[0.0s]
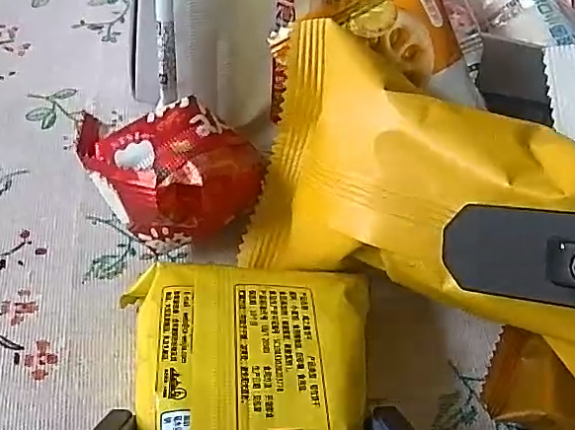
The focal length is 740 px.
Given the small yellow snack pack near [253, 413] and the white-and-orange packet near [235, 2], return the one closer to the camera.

the small yellow snack pack

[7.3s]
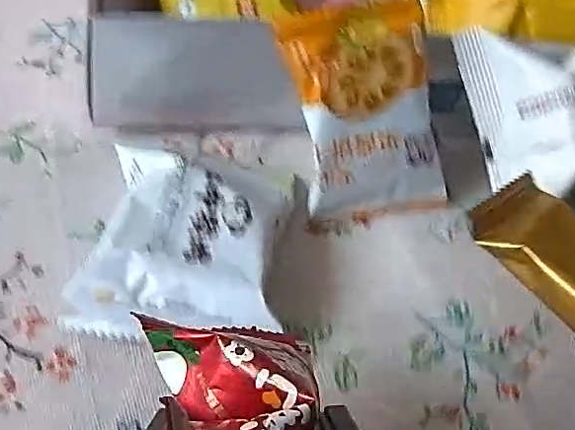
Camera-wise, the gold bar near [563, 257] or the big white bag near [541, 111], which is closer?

the gold bar

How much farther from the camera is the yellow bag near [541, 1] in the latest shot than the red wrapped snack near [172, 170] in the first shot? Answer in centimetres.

9.8 cm

